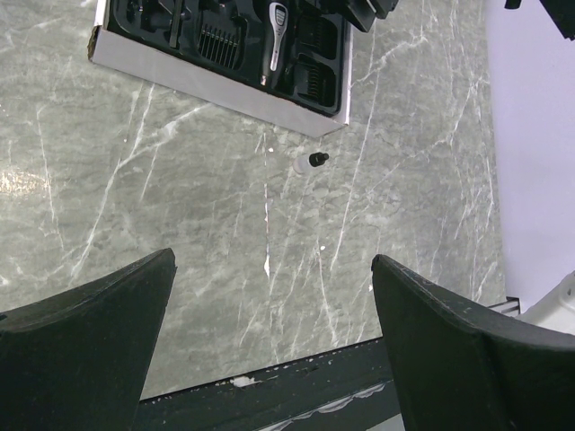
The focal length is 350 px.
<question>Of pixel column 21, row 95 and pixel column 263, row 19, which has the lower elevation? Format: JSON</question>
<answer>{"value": "pixel column 21, row 95"}</answer>
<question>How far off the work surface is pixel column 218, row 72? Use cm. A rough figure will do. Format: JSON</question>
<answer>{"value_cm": 6}</answer>
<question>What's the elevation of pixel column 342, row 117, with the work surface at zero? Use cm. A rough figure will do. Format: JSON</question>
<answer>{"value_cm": 6}</answer>
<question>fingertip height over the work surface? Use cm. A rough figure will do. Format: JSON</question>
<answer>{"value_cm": 23}</answer>
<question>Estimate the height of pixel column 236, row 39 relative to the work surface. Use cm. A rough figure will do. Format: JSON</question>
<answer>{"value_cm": 5}</answer>
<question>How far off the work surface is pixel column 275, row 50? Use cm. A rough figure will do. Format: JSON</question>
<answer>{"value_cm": 5}</answer>
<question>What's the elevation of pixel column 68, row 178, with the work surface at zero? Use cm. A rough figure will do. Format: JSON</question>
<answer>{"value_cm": 0}</answer>
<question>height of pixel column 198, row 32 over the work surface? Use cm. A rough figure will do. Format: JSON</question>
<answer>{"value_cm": 5}</answer>
